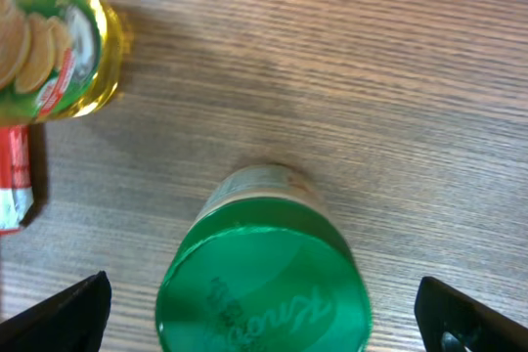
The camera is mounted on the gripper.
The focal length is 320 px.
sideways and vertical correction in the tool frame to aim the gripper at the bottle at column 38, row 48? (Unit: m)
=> 0.075 left and 0.066 up
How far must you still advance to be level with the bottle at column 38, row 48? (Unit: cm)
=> 4.0
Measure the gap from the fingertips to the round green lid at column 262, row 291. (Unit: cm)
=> 0.6
